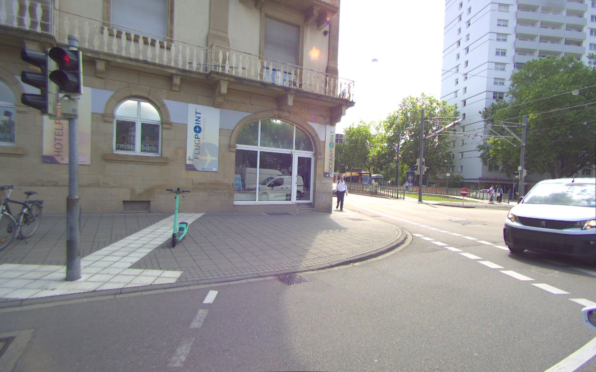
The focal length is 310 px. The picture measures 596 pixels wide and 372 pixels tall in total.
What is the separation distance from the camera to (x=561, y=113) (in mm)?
39778

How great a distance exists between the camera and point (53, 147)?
8.69m

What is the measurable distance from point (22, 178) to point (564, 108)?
176 feet

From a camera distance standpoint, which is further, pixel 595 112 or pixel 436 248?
pixel 595 112

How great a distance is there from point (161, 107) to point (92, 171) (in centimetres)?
281

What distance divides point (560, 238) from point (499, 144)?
47972 mm

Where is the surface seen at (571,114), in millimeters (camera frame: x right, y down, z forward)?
(35498, -9310, 39989)

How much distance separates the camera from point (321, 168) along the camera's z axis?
13473 millimetres

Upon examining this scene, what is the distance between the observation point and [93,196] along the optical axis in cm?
924

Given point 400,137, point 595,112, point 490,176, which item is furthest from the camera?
point 400,137

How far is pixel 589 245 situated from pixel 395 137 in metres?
69.9

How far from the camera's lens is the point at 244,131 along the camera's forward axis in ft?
38.8

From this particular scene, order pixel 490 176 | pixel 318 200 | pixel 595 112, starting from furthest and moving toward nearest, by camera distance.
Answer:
pixel 490 176 > pixel 595 112 > pixel 318 200

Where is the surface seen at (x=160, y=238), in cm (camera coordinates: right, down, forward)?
(-307, 106, 671)

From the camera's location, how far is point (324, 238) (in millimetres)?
7627

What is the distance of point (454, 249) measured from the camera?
23.7 ft

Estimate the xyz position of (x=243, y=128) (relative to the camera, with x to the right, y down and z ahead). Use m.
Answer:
(-2.16, -2.17, 11.57)

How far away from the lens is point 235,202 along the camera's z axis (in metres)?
11.7

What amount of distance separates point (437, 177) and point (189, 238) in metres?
74.3

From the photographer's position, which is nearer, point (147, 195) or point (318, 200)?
point (147, 195)

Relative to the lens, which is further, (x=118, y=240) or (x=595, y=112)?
(x=595, y=112)

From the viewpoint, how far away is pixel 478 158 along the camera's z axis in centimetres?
6127

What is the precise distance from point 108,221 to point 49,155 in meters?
2.78
